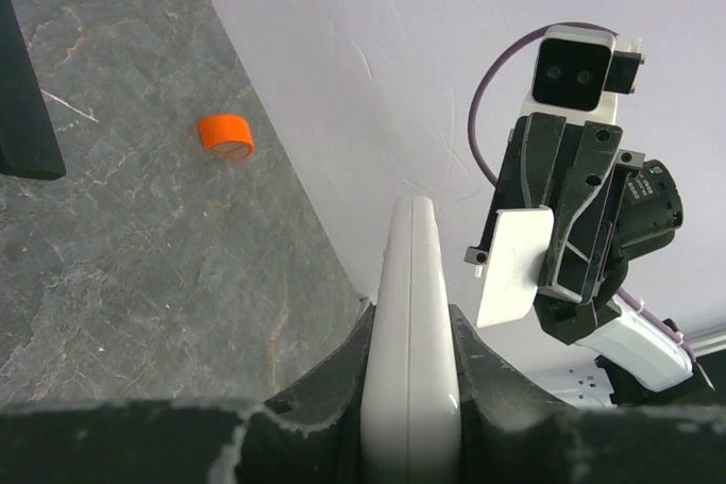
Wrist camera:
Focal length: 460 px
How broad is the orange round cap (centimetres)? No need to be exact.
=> 5 cm
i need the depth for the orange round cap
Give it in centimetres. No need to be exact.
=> 50 cm
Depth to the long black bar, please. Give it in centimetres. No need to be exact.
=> 29 cm
